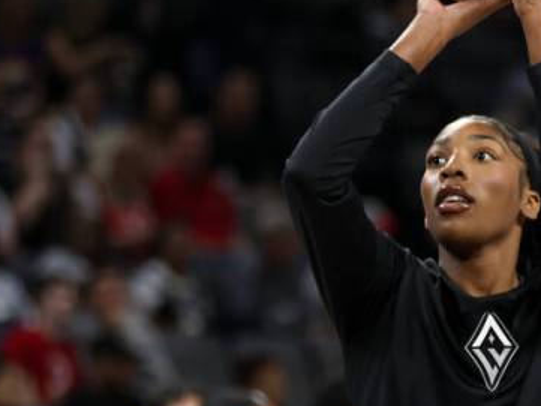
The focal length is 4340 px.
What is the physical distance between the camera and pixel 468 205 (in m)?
8.68

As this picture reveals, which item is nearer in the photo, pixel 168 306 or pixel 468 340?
pixel 468 340

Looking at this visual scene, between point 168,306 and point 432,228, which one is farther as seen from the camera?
point 168,306

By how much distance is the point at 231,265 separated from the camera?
26576mm

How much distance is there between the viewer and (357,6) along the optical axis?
103 feet

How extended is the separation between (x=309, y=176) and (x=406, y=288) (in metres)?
0.51

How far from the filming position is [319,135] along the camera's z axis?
8475 millimetres

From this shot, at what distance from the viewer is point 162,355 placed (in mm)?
24009

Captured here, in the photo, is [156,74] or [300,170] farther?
[156,74]

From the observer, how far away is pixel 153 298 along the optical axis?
25.2m

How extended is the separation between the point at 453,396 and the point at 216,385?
606 inches

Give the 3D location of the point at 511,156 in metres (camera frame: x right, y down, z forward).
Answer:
(0.49, -0.09, 8.82)

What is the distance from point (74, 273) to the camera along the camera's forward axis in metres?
24.5

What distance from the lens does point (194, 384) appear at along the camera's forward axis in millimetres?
23704

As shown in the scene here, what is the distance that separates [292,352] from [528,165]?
1601 centimetres

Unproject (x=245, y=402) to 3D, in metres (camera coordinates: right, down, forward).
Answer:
(-0.08, 0.63, 13.75)

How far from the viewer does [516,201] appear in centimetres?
882

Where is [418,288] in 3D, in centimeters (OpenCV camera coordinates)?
(30, 17, 885)

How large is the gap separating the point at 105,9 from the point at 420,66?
69.2ft

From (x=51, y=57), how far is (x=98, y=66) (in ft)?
2.17

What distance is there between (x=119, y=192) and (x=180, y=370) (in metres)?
2.82
